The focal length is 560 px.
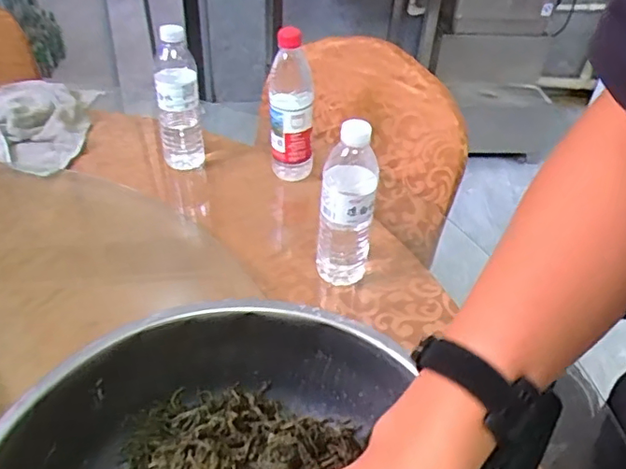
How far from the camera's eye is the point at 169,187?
90.6 cm

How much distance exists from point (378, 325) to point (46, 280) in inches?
16.29

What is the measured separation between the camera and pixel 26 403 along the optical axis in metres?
0.393

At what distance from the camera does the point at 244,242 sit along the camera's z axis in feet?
2.513

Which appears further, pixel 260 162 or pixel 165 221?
pixel 260 162

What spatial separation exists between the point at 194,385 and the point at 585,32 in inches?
99.39

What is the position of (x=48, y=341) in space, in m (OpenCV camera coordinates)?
(-0.298, 0.121, 0.627)

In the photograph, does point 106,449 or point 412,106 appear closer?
point 106,449

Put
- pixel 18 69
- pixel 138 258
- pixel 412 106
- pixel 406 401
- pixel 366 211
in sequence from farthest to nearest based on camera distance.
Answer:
1. pixel 18 69
2. pixel 412 106
3. pixel 138 258
4. pixel 366 211
5. pixel 406 401

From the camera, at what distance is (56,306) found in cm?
66.5

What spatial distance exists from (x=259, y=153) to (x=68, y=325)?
0.431 metres

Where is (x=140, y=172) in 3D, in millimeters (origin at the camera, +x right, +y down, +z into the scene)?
(-276, -100, 892)

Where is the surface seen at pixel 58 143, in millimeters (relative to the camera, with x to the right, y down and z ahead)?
(-423, -151, 925)

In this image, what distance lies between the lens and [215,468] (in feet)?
1.351

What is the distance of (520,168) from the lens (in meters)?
2.260

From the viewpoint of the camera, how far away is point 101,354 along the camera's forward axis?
43.7 cm

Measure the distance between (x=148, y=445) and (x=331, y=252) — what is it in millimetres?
319

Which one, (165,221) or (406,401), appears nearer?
(406,401)

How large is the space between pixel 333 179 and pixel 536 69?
209.2 centimetres

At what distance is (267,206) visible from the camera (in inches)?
33.89

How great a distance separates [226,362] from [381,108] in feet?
1.698

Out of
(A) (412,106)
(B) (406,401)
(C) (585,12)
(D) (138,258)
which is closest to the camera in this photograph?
(B) (406,401)

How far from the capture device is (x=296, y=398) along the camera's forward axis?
20.28 inches
